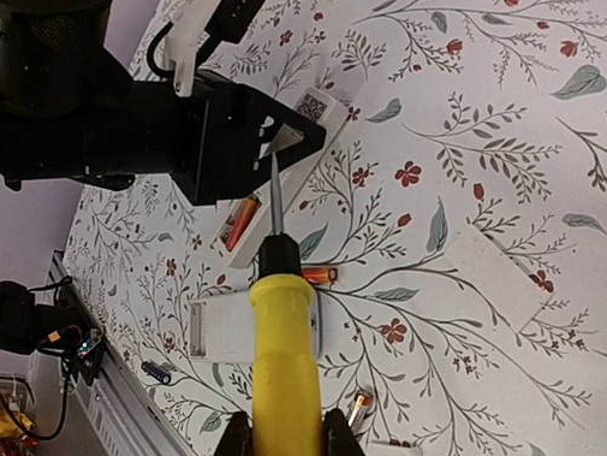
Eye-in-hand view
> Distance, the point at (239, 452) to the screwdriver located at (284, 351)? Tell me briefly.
As the crow flies, the point at (239, 452) to the screwdriver located at (284, 351) is 29 mm.
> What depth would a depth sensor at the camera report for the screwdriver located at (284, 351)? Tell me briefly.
The depth of the screwdriver located at (284, 351) is 97 mm.
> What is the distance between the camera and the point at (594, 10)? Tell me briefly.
The point at (594, 10) appears at a camera distance of 181 mm.
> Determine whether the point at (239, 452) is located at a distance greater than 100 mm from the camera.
no
